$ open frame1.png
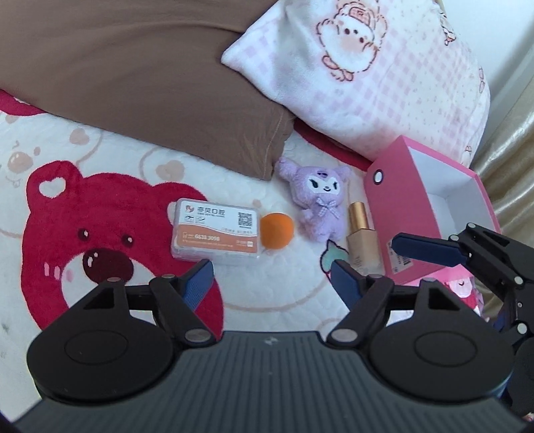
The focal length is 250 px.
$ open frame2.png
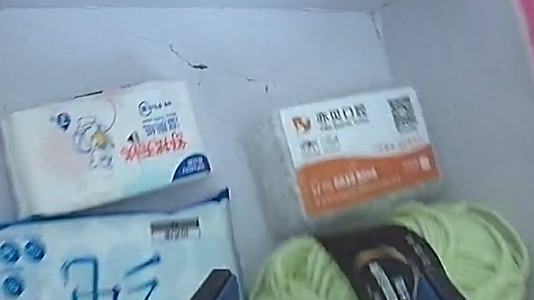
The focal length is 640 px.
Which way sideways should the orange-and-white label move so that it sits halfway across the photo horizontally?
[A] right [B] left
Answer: [B] left
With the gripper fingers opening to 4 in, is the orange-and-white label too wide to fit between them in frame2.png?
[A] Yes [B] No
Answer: [B] No
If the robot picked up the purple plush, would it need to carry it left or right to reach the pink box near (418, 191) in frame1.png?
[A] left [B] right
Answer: [B] right
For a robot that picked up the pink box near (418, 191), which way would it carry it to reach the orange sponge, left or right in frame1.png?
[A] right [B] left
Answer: [B] left
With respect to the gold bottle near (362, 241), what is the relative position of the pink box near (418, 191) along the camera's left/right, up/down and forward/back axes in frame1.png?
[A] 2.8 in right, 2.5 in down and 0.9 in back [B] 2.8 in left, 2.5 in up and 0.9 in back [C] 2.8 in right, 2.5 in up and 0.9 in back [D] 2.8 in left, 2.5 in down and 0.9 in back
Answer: [C] 2.8 in right, 2.5 in up and 0.9 in back
